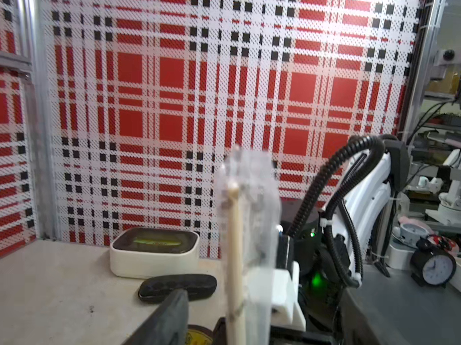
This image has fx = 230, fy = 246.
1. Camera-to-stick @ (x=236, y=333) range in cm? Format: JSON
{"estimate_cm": 6.6}
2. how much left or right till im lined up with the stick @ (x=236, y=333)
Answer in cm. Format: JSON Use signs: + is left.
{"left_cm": 0.8}
